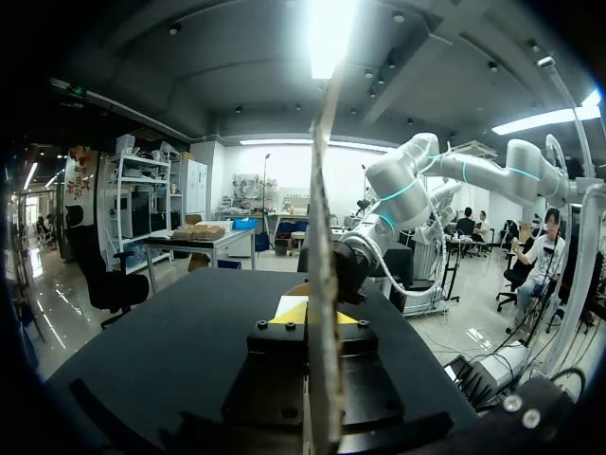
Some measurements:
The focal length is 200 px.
What is the distance between the camera and the spot at pixel (218, 77)?
a) 2.46 m b) 3.97 m
Answer: a) 2.46 m
Report the depth value at the spot at pixel (183, 187).
a) 4.51 m b) 3.18 m
Answer: b) 3.18 m
What's the camera's distance to the spot at pixel (179, 194)?
a) 6.18 m b) 1.48 m c) 3.03 m
Answer: c) 3.03 m
Compute the depth of the spot at pixel (196, 125) in camera coordinates.
a) 7.18 m b) 3.37 m c) 15.31 m
Answer: b) 3.37 m
How far from the camera would you say the spot at pixel (307, 75) is?
a) 2.69 m b) 11.88 m c) 1.28 m d) 5.65 m
Answer: a) 2.69 m
depth from camera for the spot at pixel (218, 132)
a) 5.83 m b) 4.02 m
Answer: b) 4.02 m
I'd like the distance from the camera to the spot at pixel (288, 234).
a) 2.36 m b) 4.12 m c) 12.56 m d) 7.20 m
Answer: b) 4.12 m
